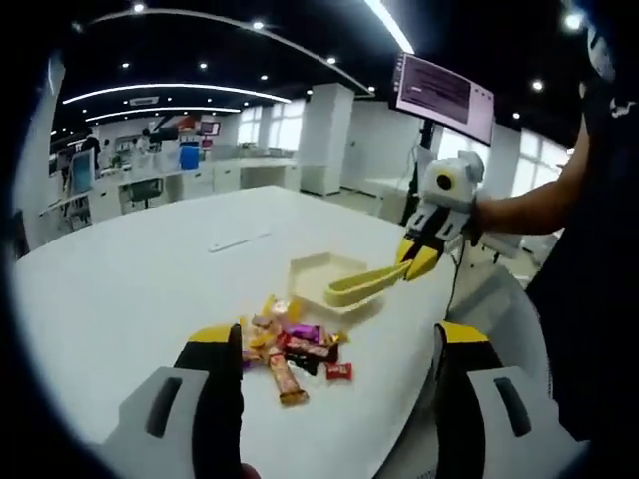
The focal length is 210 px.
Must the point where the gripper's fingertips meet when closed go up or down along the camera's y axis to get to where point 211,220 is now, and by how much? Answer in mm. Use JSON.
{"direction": "up", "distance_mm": 113}

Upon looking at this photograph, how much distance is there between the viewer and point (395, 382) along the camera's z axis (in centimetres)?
25.5

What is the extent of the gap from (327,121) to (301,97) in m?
1.98

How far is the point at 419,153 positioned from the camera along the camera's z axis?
93.0 cm

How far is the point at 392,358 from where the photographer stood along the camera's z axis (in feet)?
0.99

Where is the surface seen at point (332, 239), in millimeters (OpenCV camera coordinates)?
(-9, 12, 704)

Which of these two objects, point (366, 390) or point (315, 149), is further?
point (315, 149)

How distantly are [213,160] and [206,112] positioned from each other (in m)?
4.19

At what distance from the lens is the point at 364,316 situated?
0.39 meters

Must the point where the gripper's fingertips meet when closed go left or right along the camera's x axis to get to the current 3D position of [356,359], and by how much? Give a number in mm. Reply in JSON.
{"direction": "right", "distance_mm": 36}

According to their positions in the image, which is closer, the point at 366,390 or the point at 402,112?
the point at 366,390

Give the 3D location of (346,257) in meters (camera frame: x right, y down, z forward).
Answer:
(0.029, 0.055, 0.535)

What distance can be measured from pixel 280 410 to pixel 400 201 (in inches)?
96.29

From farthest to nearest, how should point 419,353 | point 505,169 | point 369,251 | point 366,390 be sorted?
point 505,169 → point 369,251 → point 419,353 → point 366,390

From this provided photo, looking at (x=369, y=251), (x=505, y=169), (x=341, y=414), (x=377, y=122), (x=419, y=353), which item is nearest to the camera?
(x=341, y=414)

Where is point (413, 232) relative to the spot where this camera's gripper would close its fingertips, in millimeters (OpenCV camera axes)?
(107, -56, 145)

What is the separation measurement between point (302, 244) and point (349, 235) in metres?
0.20

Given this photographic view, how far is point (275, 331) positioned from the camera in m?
0.31

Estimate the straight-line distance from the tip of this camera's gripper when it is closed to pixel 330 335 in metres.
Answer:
0.23

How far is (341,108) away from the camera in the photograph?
3.99 m

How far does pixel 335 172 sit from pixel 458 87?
12.918ft

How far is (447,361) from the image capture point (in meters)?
0.07

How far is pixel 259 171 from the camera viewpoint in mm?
3199

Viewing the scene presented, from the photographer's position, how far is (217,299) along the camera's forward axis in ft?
1.18

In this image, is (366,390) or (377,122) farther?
(377,122)

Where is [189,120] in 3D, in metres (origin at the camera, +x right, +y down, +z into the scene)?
(-4.880, -3.866, 4.959)

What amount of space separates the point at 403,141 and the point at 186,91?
600.3cm
